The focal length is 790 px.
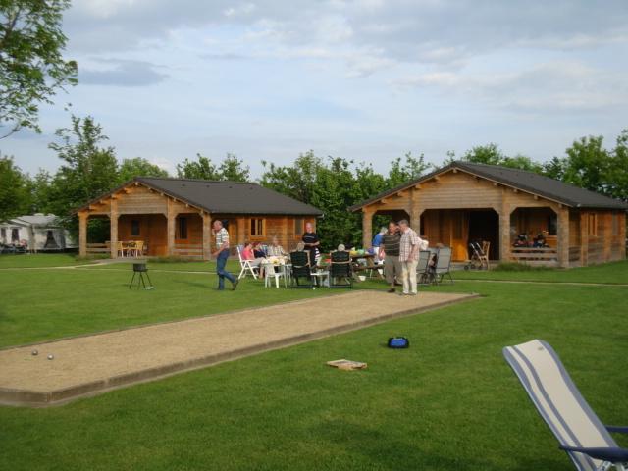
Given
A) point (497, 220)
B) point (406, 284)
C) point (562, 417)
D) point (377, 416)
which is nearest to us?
point (562, 417)

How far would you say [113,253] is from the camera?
134 feet

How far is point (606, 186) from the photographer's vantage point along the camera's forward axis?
1882 inches

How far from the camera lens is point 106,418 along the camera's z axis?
6.94m

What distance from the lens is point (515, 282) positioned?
2236 cm

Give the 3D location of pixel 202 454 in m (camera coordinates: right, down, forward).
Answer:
(-0.83, 1.63, 5.87)

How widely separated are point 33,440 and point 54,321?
7.85 m

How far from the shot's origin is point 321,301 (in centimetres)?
1627

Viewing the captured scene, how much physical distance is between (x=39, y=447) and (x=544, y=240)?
27427mm

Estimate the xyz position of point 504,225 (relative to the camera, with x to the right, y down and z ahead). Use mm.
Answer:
(7263, -392, 30016)

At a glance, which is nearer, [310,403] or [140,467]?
[140,467]

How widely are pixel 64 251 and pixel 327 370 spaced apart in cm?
4938

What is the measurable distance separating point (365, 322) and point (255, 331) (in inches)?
78.4

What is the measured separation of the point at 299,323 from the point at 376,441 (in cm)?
652

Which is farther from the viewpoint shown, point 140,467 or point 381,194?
point 381,194

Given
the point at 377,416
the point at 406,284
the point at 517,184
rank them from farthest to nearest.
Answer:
the point at 517,184
the point at 406,284
the point at 377,416

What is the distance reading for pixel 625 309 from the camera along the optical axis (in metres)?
14.8

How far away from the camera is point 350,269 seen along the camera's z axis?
20438mm

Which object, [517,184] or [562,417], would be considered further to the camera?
[517,184]

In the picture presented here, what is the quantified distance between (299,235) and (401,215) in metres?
9.57

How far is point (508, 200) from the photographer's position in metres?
29.9

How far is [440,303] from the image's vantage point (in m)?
15.5

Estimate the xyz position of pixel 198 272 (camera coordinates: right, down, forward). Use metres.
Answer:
(-4.20, 1.34, 28.72)
